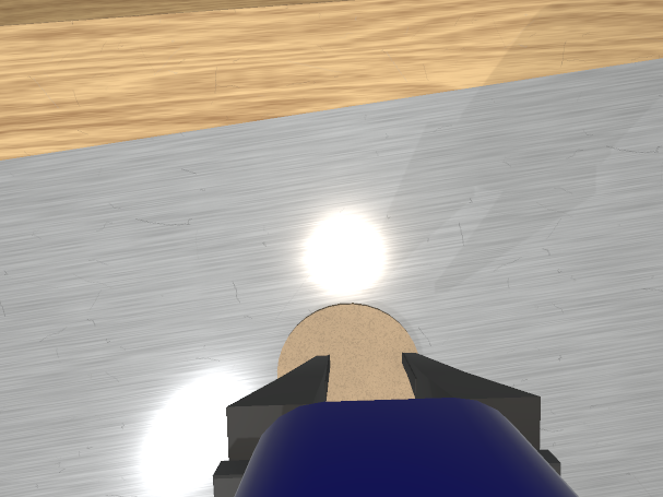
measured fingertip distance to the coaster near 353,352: 3.3 cm
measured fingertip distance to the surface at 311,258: 7.0 cm
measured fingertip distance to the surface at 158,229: 15.0 cm
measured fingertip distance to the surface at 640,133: 21.9 cm
